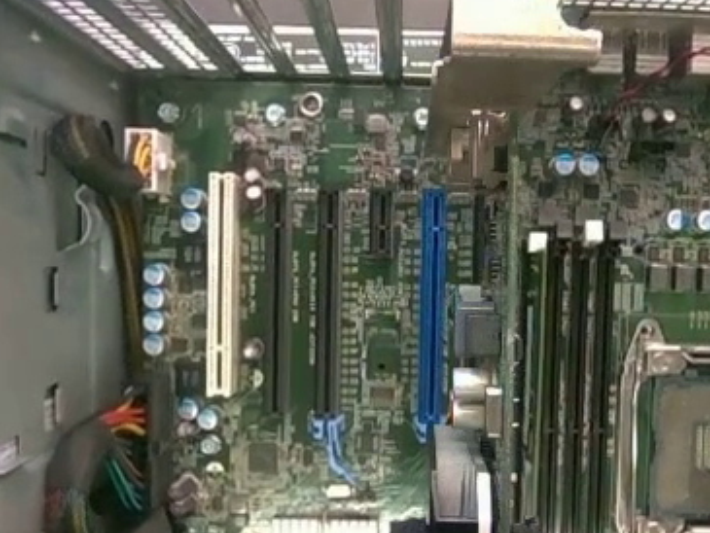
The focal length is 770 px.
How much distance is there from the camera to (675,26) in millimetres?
273

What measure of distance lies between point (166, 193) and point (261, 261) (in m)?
0.044

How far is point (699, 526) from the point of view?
0.295 meters

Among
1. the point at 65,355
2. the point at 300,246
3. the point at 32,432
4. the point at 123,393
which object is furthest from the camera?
the point at 300,246

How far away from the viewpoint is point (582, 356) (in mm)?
299

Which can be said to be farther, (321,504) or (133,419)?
(321,504)

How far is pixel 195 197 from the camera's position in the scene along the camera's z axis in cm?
30.5

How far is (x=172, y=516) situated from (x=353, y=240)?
0.132m

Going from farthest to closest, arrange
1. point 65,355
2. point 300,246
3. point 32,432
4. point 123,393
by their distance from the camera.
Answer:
1. point 300,246
2. point 123,393
3. point 65,355
4. point 32,432

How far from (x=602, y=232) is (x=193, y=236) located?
15.8 centimetres

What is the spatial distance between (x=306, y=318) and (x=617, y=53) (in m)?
0.157

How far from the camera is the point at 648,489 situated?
0.976ft

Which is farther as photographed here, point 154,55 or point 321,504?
point 321,504

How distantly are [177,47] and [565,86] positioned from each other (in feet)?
0.480

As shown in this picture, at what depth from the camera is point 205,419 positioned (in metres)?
0.303

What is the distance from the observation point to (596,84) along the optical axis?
0.980 feet

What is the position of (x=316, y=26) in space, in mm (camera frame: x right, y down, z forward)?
(-12, -74, 244)

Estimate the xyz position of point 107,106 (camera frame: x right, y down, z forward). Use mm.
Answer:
(-91, -59, 298)

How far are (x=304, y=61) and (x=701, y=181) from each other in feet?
0.534

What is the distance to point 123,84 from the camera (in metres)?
0.308

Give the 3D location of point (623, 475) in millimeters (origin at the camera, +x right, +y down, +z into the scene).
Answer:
(109, 85, 298)

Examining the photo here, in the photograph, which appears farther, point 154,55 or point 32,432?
point 154,55

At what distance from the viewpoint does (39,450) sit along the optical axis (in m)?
0.246
